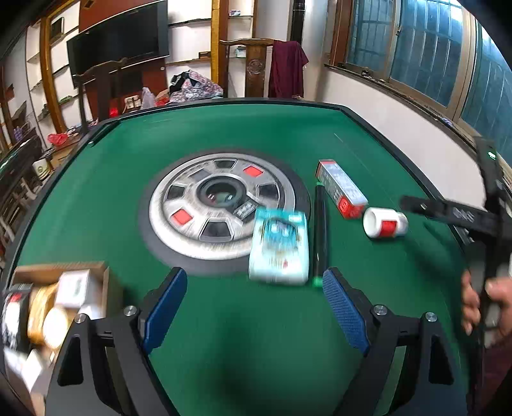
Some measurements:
Q: In three-dimensional space, how far apart are the blue packet located at x=279, y=246 and the green bench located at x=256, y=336 in cm?
A: Around 8.5 centimetres
Q: Grasp planning: width of the blue packet in cm?
A: Around 5.6 centimetres
Q: For this image, determine the depth of the green bench. (in cm)
A: Around 14.4 centimetres
